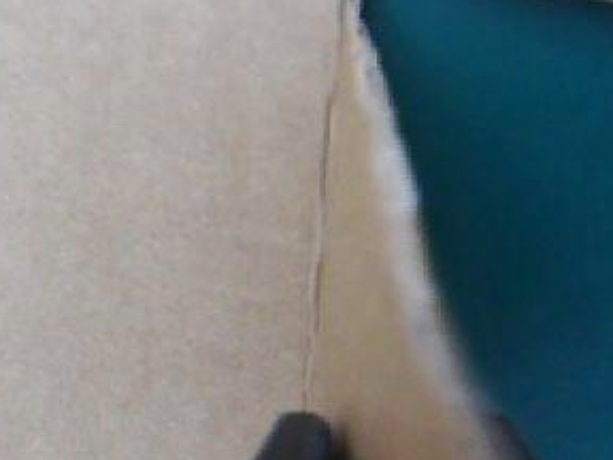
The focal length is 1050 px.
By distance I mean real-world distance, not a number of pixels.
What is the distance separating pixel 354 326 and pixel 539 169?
0.03 m

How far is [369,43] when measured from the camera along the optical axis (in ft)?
0.41

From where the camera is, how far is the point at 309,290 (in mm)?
144

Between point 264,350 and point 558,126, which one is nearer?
point 558,126

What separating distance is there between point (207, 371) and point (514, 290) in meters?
0.05

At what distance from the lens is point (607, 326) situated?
13.5 cm

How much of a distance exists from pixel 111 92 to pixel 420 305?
0.159ft

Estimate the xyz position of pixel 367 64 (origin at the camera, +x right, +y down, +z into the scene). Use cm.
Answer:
(0.7, -2.0, 12.7)

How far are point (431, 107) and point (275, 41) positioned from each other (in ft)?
0.07

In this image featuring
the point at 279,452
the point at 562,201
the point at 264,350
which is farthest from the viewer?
the point at 264,350

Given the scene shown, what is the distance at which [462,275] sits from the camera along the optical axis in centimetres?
13.5

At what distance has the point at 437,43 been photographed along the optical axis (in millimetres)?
123

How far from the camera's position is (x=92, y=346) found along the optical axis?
15.7 centimetres

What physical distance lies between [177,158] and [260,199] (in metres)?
0.01

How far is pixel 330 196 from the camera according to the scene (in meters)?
0.14

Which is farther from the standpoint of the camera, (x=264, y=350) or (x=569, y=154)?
(x=264, y=350)

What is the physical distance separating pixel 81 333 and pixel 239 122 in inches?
1.69

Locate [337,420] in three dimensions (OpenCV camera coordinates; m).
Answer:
(0.004, 0.024, 0.132)

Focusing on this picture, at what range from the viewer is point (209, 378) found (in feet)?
0.51

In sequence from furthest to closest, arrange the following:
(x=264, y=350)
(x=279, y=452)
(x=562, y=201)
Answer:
1. (x=264, y=350)
2. (x=562, y=201)
3. (x=279, y=452)

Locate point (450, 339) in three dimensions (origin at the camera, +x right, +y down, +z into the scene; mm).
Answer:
(19, 14, 137)

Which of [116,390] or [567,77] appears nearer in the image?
[567,77]

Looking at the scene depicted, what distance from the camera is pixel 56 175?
14.6 centimetres
